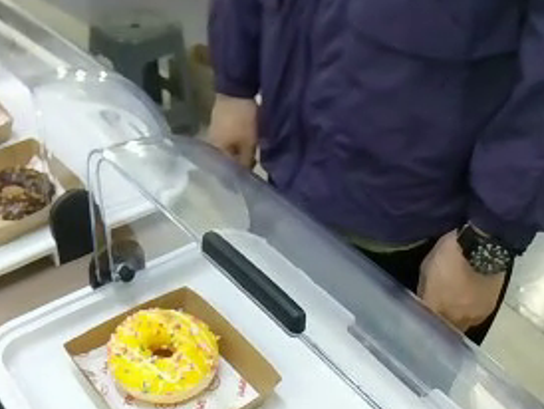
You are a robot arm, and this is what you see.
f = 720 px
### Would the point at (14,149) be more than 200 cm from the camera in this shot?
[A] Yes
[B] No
B

